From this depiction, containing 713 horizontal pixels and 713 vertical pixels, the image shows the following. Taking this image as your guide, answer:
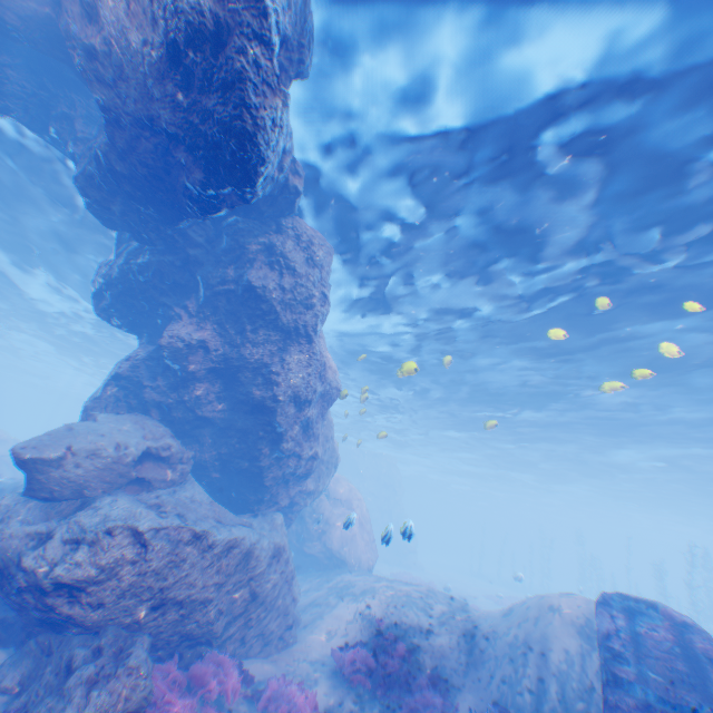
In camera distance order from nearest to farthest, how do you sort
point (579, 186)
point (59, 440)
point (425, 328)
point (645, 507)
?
point (59, 440), point (579, 186), point (425, 328), point (645, 507)

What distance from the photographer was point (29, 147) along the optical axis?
38.3 feet

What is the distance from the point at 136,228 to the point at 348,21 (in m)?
7.06

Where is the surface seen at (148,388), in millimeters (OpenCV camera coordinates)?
(-6297, 962, 10805)

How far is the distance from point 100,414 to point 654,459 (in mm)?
35001

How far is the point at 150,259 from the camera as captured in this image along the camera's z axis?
10250mm

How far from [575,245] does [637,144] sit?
3131mm

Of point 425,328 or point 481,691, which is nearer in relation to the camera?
point 481,691

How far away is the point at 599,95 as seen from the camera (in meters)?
7.08

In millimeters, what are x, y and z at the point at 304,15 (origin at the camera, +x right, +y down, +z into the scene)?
(-972, -6409, 6691)

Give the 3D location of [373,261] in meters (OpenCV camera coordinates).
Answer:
(0.64, -3.51, 13.15)

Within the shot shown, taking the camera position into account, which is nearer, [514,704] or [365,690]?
[514,704]

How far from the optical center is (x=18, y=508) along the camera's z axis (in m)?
7.59

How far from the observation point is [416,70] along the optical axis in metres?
7.38

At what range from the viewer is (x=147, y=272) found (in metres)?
10.4

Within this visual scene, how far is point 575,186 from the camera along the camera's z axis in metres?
8.90

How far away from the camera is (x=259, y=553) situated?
31.2 feet

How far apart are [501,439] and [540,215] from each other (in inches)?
993

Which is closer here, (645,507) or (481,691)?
(481,691)

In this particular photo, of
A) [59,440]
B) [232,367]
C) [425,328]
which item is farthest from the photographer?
[425,328]

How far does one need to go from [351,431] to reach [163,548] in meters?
35.0

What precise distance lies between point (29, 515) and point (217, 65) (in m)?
9.21

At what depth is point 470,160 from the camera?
8.88 m
